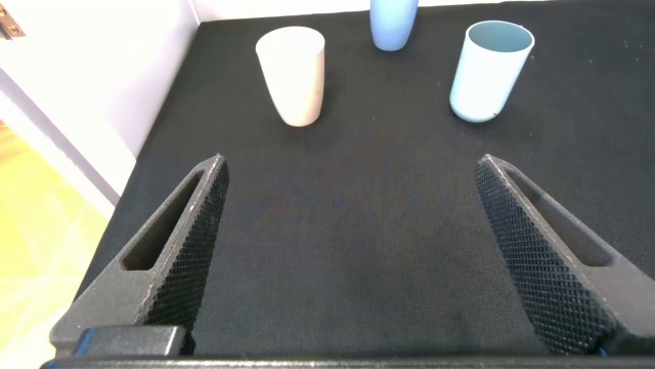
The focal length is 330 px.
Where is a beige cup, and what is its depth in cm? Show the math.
Position in the image: (292, 75)
Opposite edges: (288, 124), (290, 27)
Size in pixels = sqrt((290 - 288)^2 + (124 - 27)^2) = 97 px
True size: about 11.6 cm
Depth = focal length * true size / size in pixels = 330 * 11.6 / 97 = 39.5 cm
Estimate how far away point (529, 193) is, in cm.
10.2
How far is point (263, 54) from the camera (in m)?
0.361
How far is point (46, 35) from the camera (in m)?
0.310
